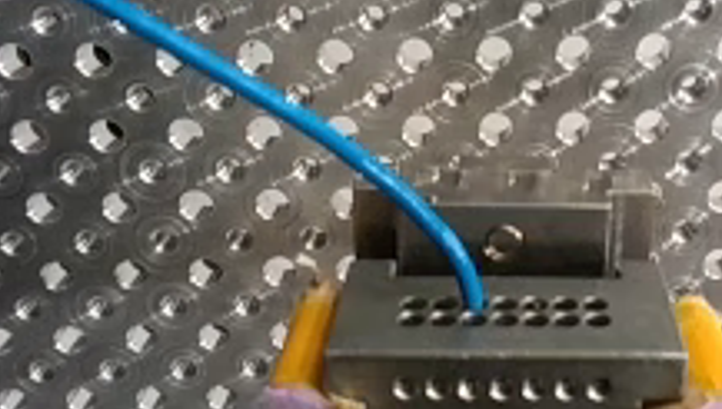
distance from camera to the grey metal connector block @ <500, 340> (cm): 11.5
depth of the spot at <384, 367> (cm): 11.5
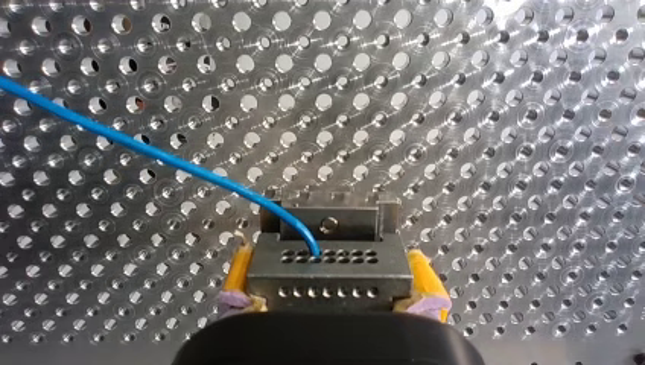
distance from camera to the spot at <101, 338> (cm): 29.9
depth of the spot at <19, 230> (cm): 27.0
